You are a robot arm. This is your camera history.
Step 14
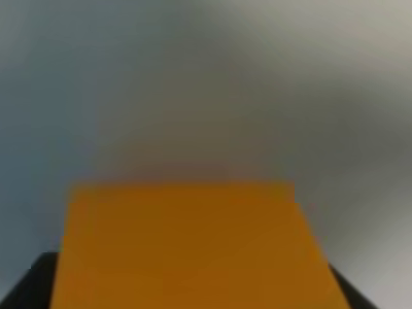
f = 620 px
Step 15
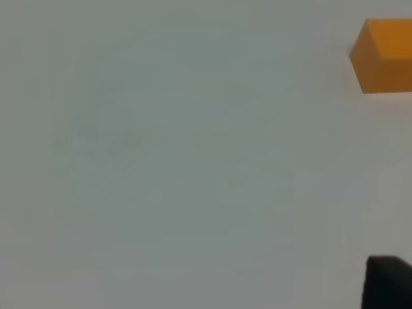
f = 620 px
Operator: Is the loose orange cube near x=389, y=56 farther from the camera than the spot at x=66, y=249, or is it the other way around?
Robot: The loose orange cube near x=389, y=56.
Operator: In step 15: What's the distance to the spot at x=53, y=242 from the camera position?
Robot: Roughly 0.384 m.
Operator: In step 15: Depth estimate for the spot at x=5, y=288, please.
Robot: Roughly 0.364 m.
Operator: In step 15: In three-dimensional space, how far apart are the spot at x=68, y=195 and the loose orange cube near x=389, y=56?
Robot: Roughly 0.250 m.
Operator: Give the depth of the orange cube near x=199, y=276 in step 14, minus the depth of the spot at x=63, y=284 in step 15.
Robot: -0.279 m.
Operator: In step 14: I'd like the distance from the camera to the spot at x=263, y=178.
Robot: Roughly 0.130 m.
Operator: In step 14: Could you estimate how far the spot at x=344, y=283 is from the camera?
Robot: Roughly 0.117 m.
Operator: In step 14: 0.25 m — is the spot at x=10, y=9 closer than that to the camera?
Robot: Yes.
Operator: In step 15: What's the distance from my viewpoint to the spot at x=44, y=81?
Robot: Roughly 0.454 m.
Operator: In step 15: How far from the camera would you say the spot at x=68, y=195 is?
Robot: Roughly 0.404 m.
